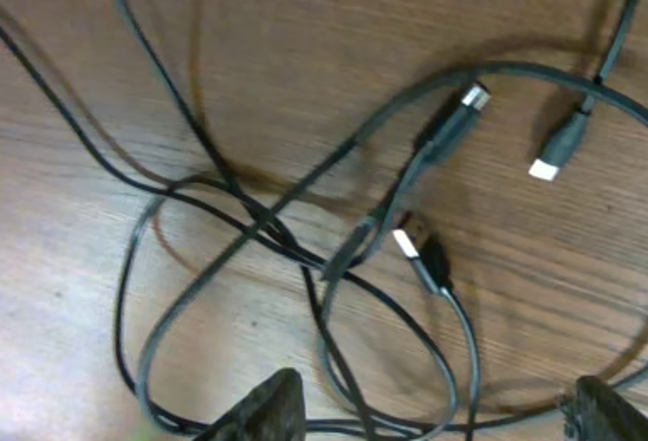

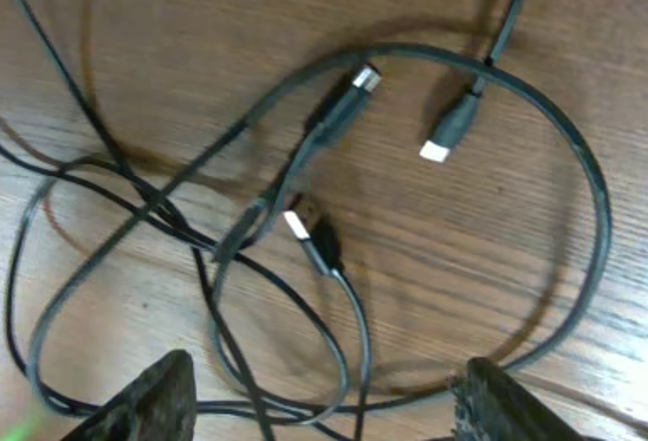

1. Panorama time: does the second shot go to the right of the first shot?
yes
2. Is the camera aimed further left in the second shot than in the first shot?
no
